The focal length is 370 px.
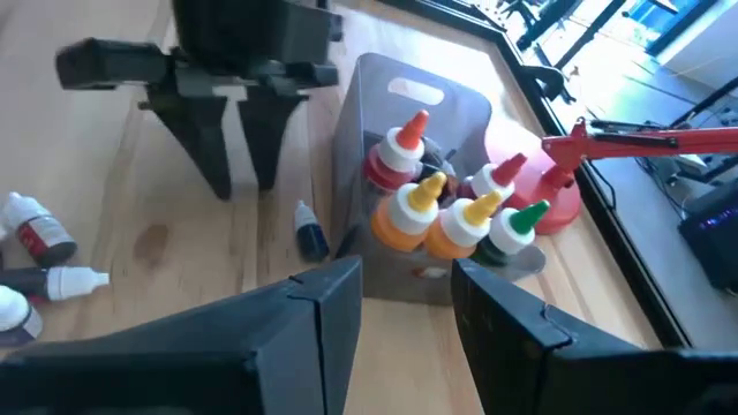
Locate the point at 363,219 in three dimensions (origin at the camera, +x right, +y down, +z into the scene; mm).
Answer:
(-6, 6, 222)

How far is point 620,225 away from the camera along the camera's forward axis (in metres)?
0.451

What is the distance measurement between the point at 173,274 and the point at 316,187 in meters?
0.130

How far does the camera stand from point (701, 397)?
3.7 centimetres

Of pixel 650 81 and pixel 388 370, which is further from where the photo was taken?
pixel 650 81

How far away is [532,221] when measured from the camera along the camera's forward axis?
0.239 meters

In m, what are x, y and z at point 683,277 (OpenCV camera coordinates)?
(1.805, 0.397, 2.172)

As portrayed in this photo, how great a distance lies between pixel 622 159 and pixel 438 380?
308.8cm

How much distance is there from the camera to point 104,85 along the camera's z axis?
0.618 ft

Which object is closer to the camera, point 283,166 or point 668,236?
point 283,166

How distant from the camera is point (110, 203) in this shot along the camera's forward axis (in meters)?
0.242

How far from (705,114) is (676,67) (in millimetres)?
1235

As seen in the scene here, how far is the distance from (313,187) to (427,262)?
13.0 cm

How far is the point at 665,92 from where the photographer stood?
379.3 centimetres

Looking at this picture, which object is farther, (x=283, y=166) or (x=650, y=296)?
(x=650, y=296)

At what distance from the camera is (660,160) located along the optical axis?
282.4 cm

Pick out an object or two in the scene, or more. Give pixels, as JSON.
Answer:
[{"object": "grey tub", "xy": [444, 110]}]

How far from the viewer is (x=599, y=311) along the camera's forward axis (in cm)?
37.7
